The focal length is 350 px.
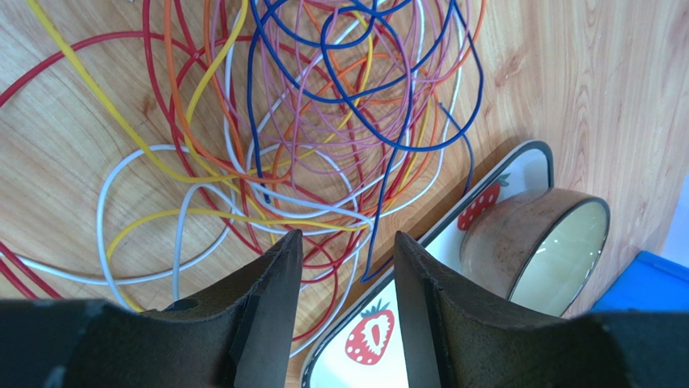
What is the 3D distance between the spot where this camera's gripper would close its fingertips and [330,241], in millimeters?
59

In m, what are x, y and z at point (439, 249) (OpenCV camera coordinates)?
(0.069, 0.040, 0.271)

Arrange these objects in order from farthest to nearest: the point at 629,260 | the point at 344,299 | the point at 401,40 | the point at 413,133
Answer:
the point at 629,260, the point at 344,299, the point at 413,133, the point at 401,40

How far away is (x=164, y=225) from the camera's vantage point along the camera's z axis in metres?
0.152

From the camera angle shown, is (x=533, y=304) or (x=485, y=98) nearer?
(x=485, y=98)

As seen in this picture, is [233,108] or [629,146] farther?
[629,146]

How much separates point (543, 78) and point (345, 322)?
0.233 meters

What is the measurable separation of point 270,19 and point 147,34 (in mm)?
48

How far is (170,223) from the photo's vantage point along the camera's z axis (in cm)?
15.3

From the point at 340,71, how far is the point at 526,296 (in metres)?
0.252

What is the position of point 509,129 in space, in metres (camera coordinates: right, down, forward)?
(0.123, -0.052, 0.269)

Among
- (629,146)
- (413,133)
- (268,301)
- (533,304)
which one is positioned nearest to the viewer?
(268,301)

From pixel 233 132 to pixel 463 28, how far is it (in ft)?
0.487

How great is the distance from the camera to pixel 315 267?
0.206 metres

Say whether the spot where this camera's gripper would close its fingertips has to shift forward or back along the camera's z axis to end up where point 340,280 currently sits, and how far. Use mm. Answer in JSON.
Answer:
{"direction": "forward", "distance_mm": 76}

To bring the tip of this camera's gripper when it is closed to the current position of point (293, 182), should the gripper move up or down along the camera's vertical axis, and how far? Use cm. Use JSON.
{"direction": "up", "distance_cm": 2.6}

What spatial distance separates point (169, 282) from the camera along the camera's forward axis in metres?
0.164

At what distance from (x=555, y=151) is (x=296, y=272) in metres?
0.293

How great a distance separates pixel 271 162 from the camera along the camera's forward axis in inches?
6.56

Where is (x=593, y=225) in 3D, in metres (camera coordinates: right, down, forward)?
(0.190, 0.022, 0.271)

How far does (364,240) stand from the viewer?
8.52 inches

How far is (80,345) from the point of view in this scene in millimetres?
31

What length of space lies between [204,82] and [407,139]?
0.403ft

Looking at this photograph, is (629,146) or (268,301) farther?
(629,146)

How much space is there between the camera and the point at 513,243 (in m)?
0.225

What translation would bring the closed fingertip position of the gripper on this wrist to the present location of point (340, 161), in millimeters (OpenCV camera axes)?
(-4, -38, 40)

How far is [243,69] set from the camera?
0.143 meters
